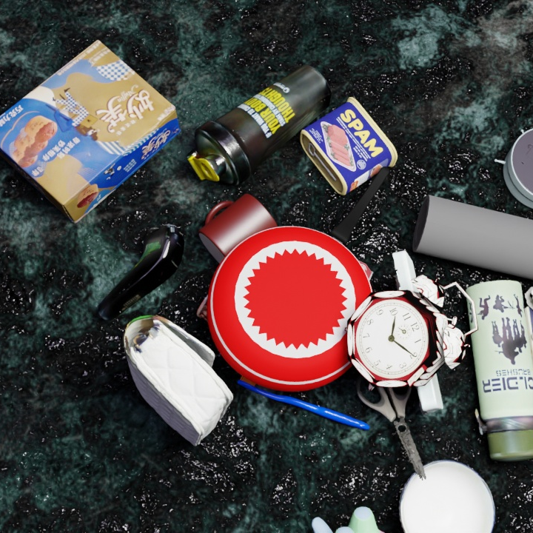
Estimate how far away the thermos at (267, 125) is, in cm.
95.9
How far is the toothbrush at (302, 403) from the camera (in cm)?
88.7
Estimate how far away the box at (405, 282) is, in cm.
87.0
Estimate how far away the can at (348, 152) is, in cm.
98.2
